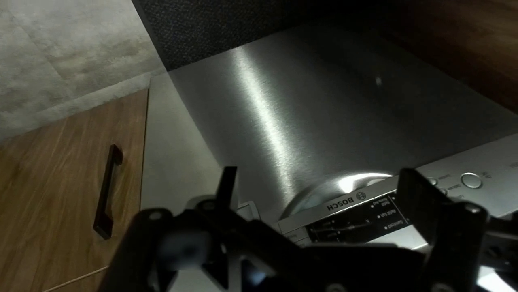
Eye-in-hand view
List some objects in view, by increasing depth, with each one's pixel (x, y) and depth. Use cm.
silver dishwasher: [308, 116], 54.9 cm
brown wooden cabinet: [51, 175], 65.7 cm

